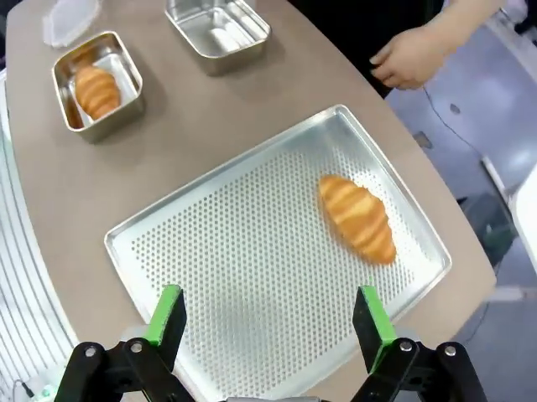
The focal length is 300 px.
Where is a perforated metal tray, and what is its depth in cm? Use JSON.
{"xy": [241, 236], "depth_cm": 39.1}
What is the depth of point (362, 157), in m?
0.44
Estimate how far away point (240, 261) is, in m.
0.38
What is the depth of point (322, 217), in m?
0.41
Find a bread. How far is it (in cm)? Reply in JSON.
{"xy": [357, 213], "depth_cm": 36.6}
